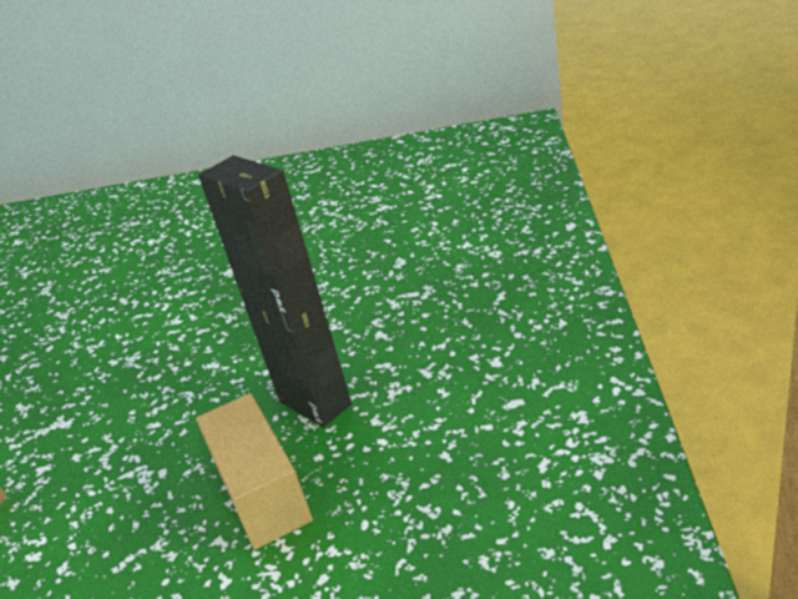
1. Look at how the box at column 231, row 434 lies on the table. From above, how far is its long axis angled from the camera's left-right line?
64°
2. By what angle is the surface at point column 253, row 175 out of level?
0°
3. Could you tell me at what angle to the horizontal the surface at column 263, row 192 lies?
90°
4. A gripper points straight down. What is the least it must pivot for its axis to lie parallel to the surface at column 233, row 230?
0°
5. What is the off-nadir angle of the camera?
56°
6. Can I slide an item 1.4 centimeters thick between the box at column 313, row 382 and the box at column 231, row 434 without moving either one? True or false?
true
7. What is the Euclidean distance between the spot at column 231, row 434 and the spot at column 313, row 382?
6.1 centimeters
